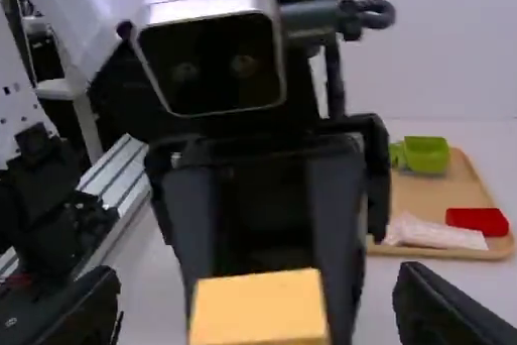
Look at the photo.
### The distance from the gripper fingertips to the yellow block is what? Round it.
1 cm

